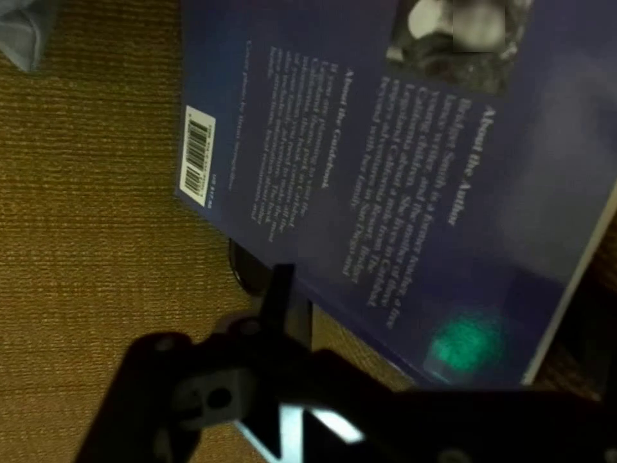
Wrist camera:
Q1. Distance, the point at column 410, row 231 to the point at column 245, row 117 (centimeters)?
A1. Around 11.0 cm.

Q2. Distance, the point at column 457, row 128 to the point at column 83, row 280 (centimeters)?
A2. Around 26.8 cm.

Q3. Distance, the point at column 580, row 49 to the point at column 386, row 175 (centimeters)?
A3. Around 7.2 cm.

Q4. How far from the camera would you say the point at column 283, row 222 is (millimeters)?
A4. 218 mm.

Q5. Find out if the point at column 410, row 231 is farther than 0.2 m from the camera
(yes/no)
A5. No

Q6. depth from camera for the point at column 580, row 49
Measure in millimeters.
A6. The depth is 119 mm.

